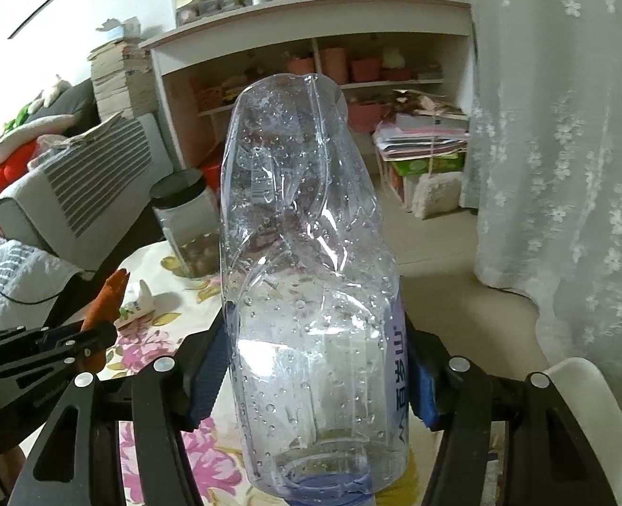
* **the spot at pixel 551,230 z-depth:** 17.9 inches.
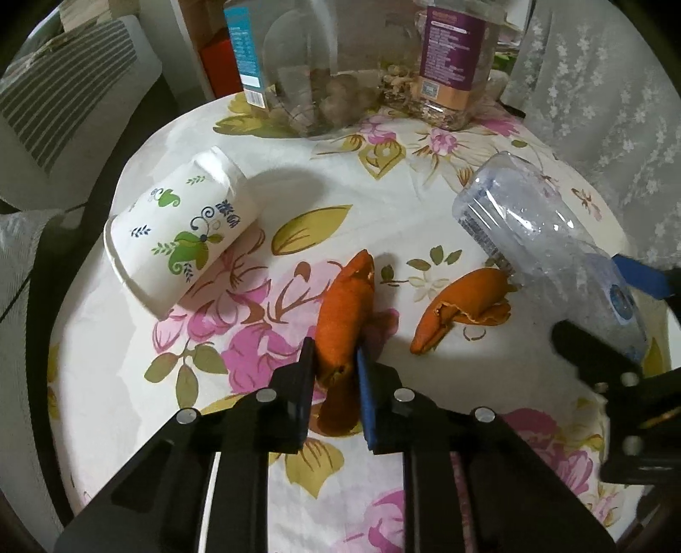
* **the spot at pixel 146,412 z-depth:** 4.4 inches.
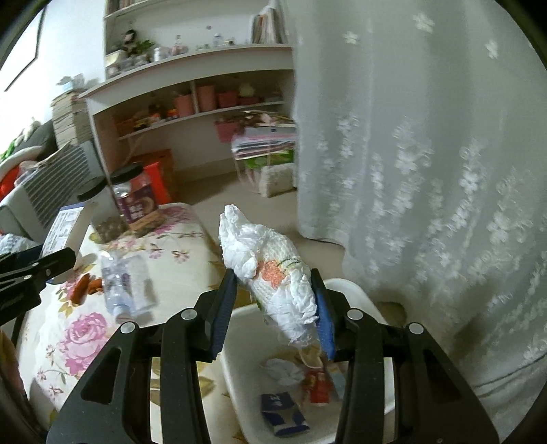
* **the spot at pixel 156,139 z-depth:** 42.4 inches.
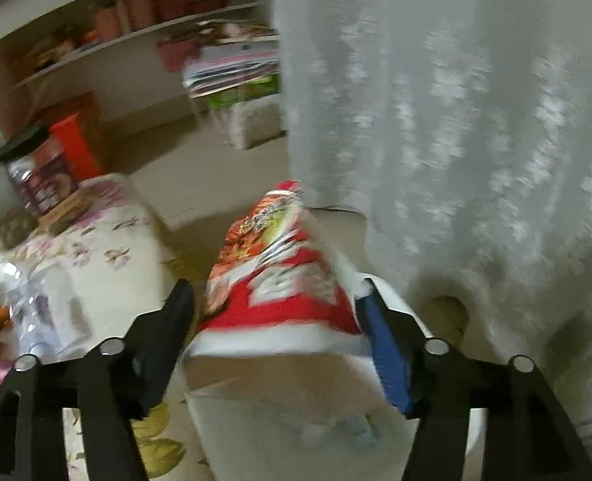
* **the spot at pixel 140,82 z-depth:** 41.6 inches.
